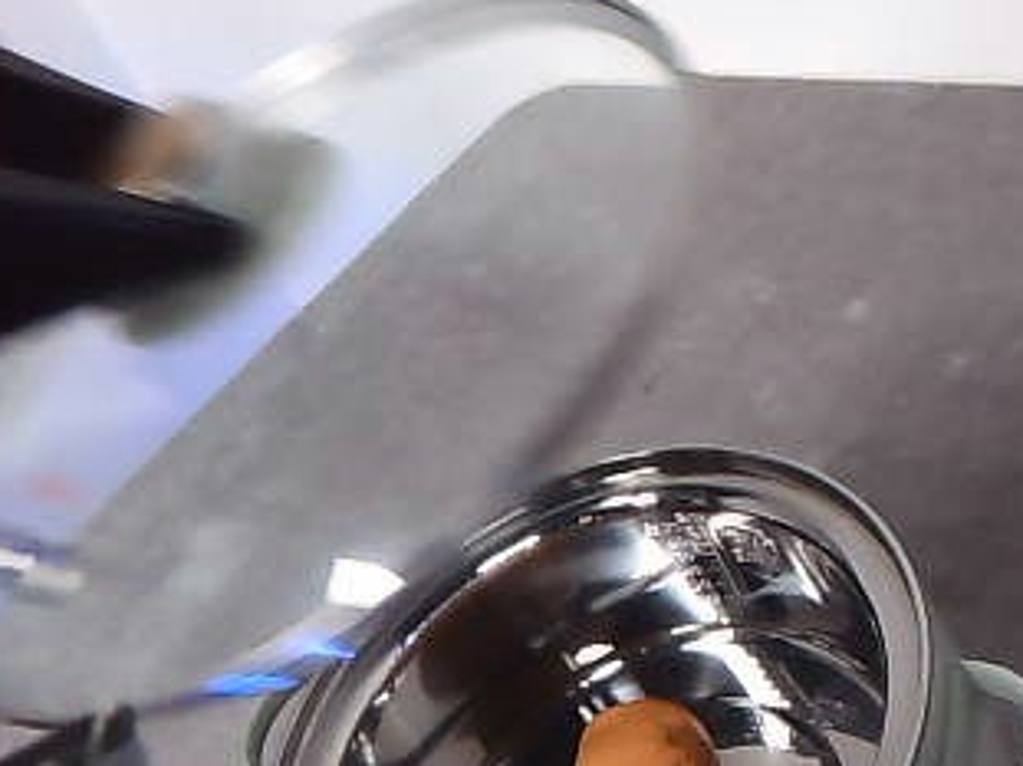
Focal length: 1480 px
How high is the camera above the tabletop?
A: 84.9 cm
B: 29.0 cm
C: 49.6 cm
C
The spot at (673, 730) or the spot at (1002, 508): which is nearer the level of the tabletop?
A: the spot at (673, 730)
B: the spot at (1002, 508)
B
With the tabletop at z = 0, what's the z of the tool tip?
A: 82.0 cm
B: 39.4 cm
B
